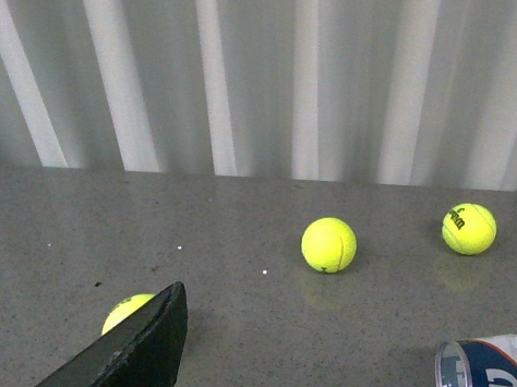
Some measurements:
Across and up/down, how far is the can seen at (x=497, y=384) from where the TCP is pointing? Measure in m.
right by 0.129, then down by 0.217

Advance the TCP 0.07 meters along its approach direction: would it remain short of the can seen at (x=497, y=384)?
Yes

